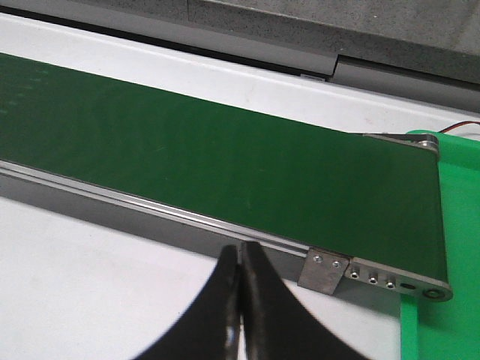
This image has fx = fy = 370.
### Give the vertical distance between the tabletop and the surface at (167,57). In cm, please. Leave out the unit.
0.0

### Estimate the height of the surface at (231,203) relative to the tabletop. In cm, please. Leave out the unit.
6.7

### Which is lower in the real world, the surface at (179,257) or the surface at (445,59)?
surface at (179,257)

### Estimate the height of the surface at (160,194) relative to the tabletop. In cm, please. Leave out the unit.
6.7

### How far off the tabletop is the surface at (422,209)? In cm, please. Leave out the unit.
6.8

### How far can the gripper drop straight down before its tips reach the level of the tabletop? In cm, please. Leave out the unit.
22.2

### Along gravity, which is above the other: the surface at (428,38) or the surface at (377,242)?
surface at (428,38)

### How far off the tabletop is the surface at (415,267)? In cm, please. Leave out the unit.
6.8

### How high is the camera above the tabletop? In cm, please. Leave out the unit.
33.1

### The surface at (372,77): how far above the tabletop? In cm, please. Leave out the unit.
2.2

